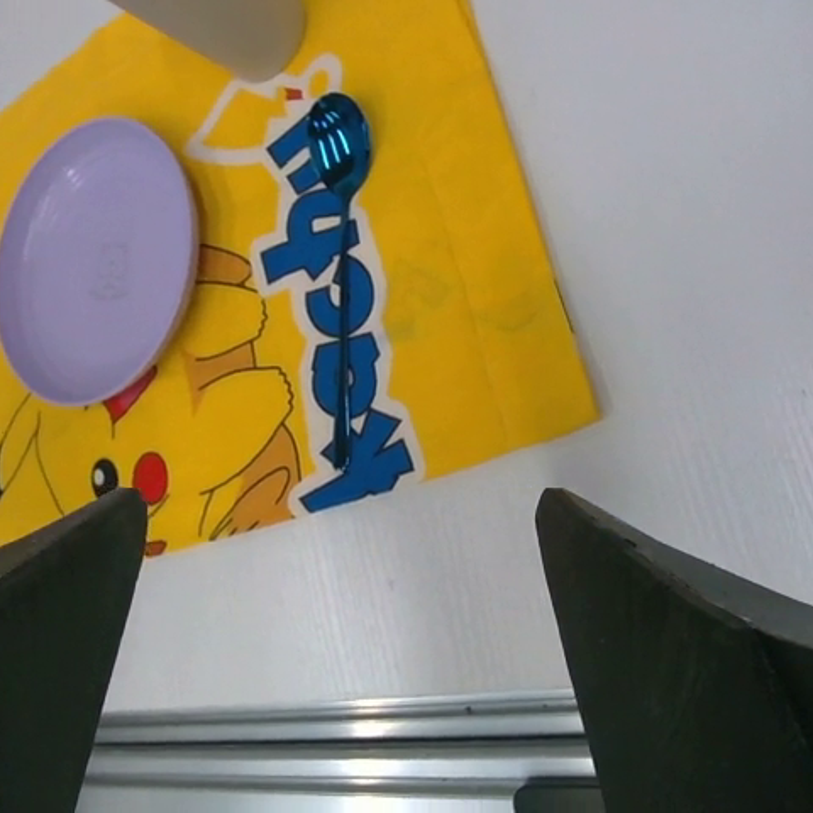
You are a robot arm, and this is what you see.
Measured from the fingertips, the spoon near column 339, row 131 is 0.272m away.
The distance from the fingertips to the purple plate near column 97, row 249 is 0.396m.
